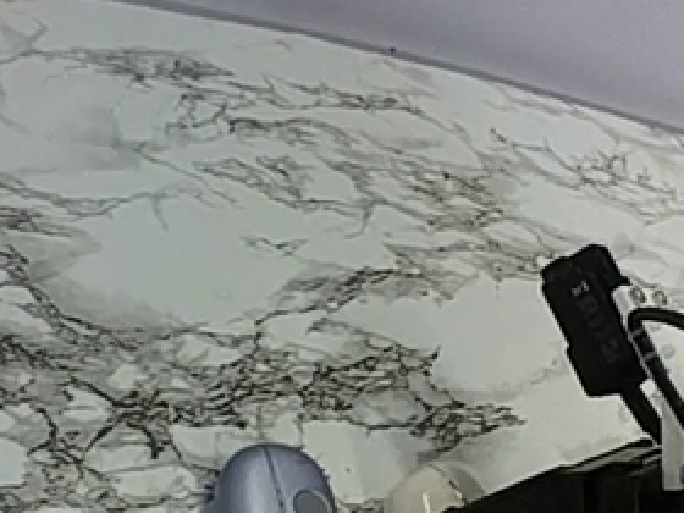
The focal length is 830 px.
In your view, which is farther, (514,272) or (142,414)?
(514,272)

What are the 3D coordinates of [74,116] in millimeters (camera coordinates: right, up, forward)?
(-145, 77, 430)

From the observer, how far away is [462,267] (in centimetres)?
47.7

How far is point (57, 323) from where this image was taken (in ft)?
1.108

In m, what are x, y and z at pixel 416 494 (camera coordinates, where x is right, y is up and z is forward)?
(0.032, -0.102, 0.342)

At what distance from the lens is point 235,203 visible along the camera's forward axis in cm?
43.6

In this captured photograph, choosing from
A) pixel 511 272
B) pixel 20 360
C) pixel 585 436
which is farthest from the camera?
pixel 511 272

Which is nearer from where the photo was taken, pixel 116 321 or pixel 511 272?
pixel 116 321

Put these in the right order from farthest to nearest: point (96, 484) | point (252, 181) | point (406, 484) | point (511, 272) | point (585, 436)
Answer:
point (511, 272), point (252, 181), point (585, 436), point (406, 484), point (96, 484)

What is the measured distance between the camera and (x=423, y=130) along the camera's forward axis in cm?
56.5

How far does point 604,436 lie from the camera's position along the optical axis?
0.429m

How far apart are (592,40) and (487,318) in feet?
1.194

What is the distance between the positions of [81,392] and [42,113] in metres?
0.175

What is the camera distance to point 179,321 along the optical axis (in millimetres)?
366

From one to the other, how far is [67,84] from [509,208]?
29.1 centimetres

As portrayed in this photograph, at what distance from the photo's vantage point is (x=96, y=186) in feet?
1.316

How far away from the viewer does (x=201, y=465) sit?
32.1 cm

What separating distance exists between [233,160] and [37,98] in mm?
115

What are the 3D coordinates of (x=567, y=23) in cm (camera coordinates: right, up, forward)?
(19.5, 20.3, 68.0)

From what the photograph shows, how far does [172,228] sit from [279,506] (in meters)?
0.166

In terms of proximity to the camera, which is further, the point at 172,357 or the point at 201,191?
the point at 201,191

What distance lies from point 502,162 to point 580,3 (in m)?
0.195

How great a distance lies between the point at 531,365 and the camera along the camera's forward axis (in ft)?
1.457
